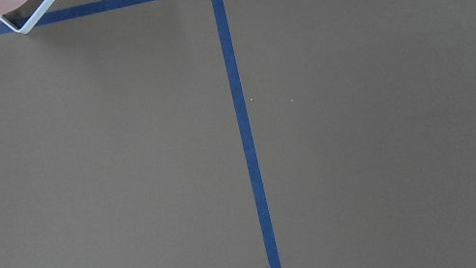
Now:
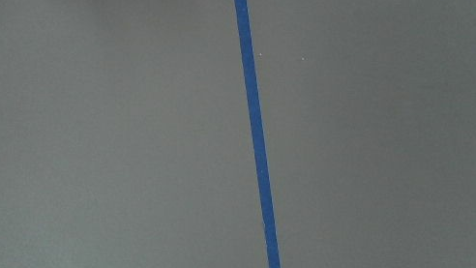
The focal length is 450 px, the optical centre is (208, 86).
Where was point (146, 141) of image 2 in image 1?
[147, 192]
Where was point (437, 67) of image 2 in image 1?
[423, 98]
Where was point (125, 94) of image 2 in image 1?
[124, 147]
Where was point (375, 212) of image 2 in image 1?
[380, 246]
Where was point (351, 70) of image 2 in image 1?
[340, 107]
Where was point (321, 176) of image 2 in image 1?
[322, 214]
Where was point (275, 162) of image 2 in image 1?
[275, 203]
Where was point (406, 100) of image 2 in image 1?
[397, 132]
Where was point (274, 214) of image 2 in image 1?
[279, 256]
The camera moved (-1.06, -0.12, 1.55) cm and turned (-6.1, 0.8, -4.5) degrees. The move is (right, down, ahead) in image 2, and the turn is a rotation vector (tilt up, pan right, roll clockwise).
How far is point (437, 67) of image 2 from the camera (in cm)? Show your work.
Same point in image 1: (423, 98)
Lens distortion: small
Corrected for the turn = (423, 98) rotated by (6.1, -0.8, 4.5) degrees = (416, 67)
Shift in x = 416 - 437 = -21 px
Pixels from centre = 416 - 208 = 208 px
Depth = (focal length * move right - pixels from centre * move ahead) / shift = (450 * (-1.06) - 208 * 1.55) / (-21) = (-477 - 322.4) / (-21) = -799.4 / (-21) = 38.1 cm
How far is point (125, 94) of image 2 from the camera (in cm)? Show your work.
Same point in image 1: (124, 147)
Lens distortion: small
Corrected for the turn = (124, 147) rotated by (6.1, -0.8, 4.5) degrees = (116, 92)
Shift in x = 116 - 125 = -9 px, too small to triangulate
Estimated depth ~ 37.7 cm
